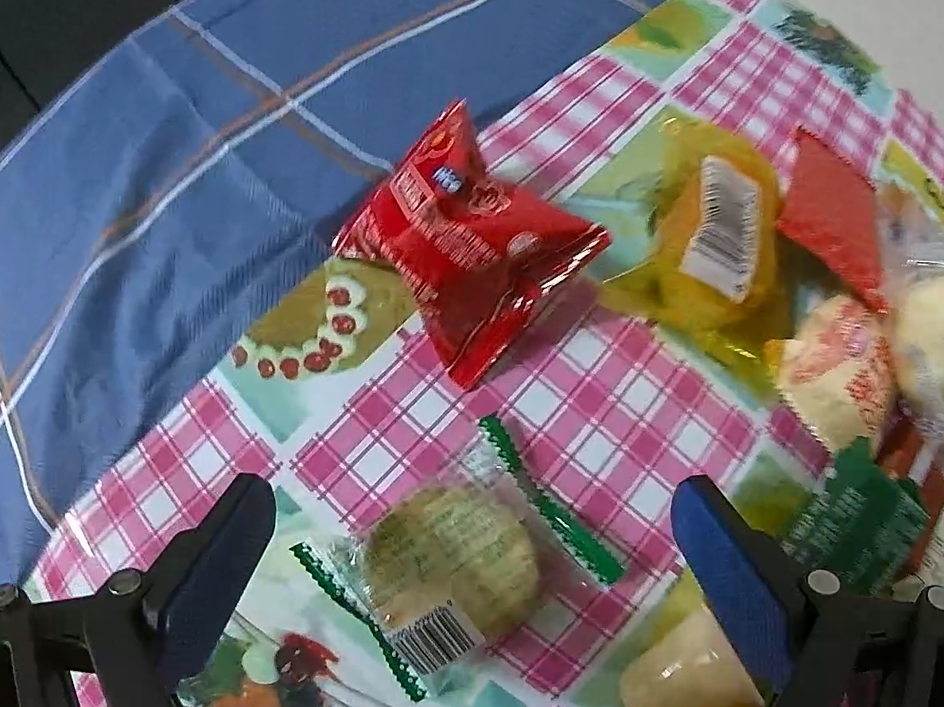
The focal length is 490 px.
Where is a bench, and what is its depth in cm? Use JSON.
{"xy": [99, 241], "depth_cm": 18.2}
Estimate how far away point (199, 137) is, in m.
0.204
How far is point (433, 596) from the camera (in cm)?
12.2
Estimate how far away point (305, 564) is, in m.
0.134
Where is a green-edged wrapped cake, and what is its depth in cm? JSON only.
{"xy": [453, 559], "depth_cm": 12.5}
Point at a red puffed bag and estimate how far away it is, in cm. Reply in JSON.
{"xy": [473, 241], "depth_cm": 13.6}
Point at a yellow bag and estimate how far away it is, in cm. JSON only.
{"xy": [712, 226], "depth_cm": 13.8}
